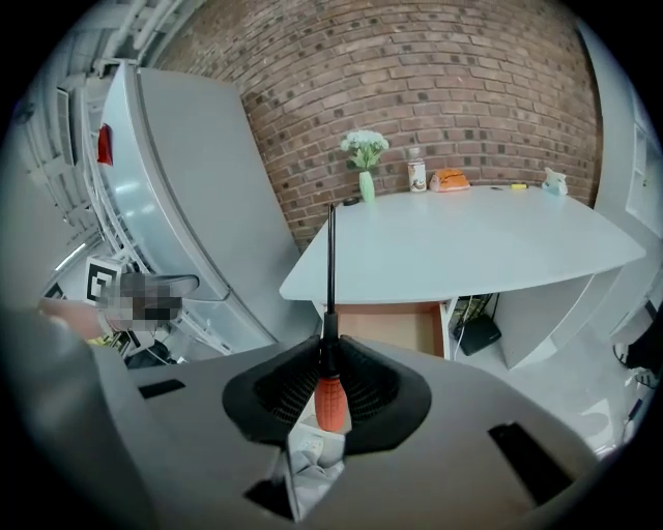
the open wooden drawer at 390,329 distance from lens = 15.9 inches
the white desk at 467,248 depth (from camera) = 9.9 inches
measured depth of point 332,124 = 21.9 inches
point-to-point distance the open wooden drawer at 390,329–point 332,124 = 32.5 inches
